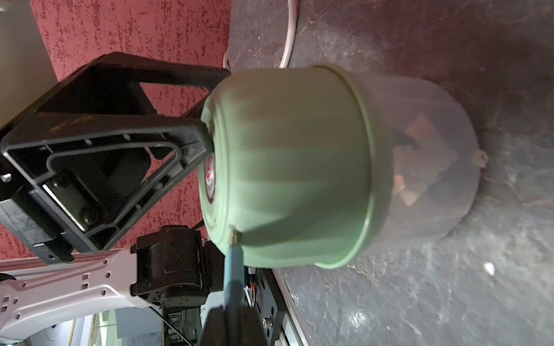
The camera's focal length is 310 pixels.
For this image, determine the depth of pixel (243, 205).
Approx. 11.0 cm
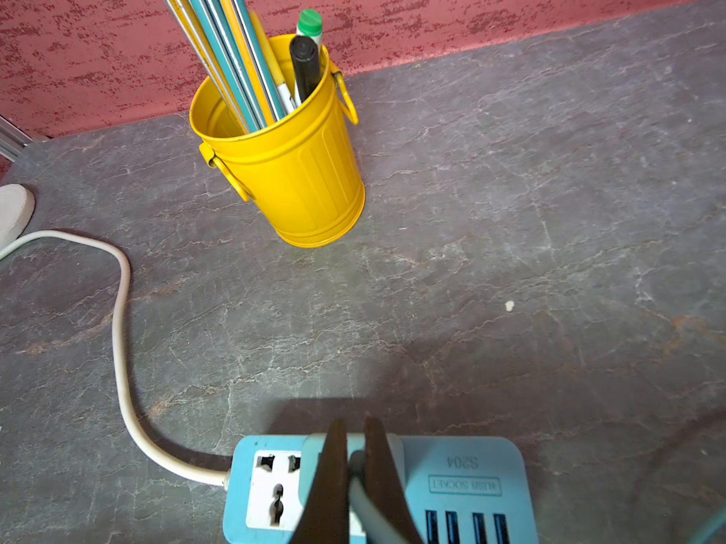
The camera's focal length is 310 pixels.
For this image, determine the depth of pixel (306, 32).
Approx. 17.6 cm
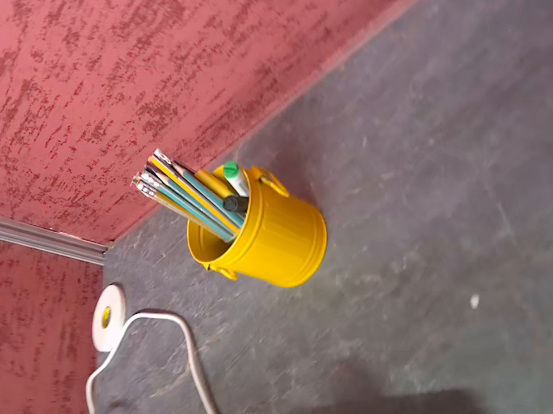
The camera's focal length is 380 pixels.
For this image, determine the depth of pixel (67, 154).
Approx. 56.2 cm
